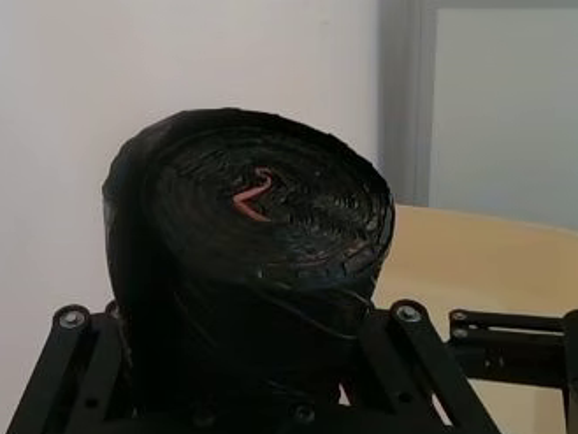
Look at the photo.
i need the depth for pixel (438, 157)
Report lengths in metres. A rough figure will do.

About 0.89 metres.

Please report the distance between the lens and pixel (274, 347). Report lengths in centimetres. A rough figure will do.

About 13 centimetres.

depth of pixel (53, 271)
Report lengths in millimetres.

About 325 millimetres.

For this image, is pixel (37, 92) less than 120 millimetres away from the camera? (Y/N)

N.

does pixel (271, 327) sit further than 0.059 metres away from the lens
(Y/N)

Y.

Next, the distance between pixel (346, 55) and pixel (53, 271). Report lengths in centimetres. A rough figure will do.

About 51 centimetres.

